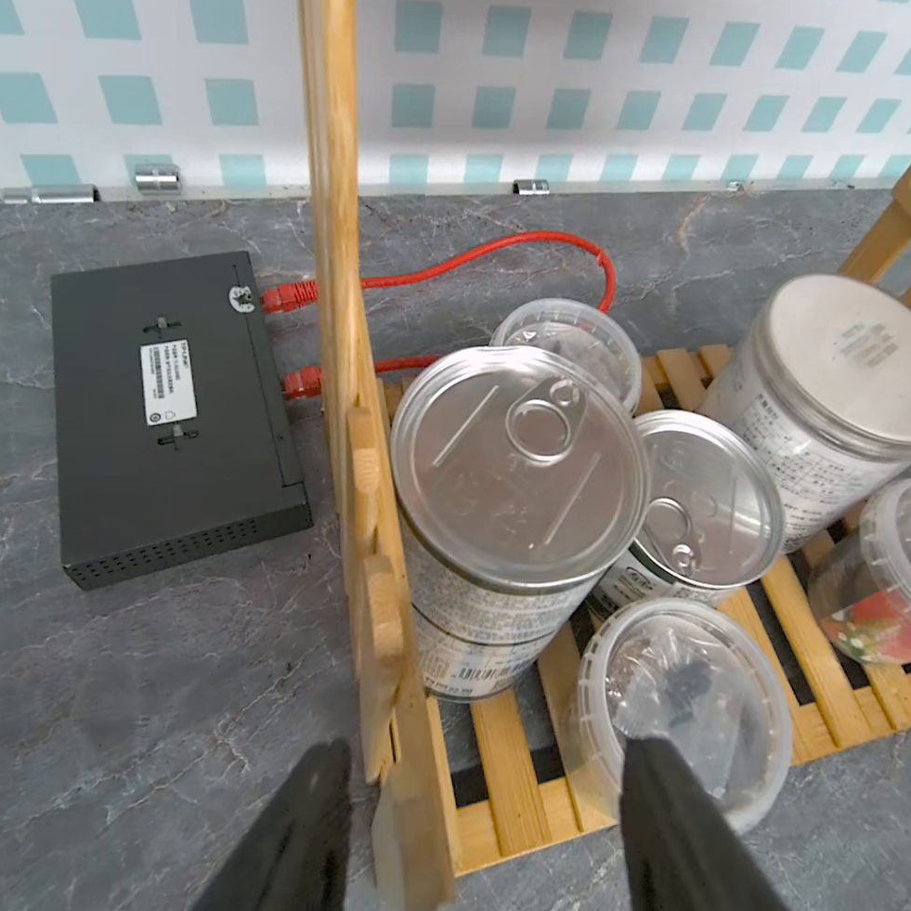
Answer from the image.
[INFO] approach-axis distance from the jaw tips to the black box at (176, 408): 20.4 cm
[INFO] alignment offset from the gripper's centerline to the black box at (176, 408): left 14.2 cm and down 3.7 cm
